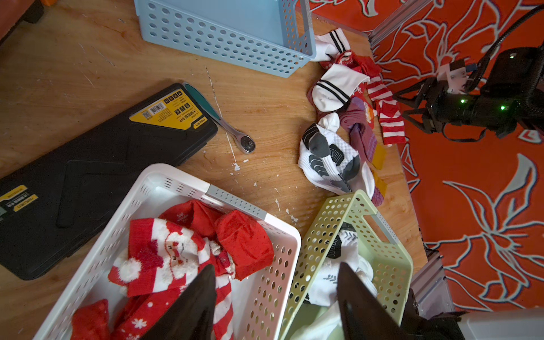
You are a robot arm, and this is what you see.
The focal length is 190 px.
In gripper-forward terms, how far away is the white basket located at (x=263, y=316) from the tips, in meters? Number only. 0.076
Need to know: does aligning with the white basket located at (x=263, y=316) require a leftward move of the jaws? yes
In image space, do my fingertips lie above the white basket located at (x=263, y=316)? yes
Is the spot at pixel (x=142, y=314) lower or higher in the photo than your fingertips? lower
